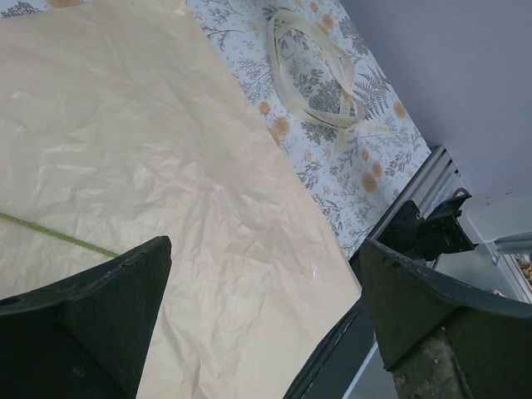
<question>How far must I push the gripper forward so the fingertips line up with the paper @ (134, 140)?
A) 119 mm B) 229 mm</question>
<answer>B</answer>
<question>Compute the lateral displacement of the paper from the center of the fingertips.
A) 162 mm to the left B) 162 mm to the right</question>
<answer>A</answer>
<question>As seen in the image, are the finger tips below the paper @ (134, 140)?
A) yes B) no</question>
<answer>A</answer>
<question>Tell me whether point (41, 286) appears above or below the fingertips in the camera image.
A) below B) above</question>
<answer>A</answer>
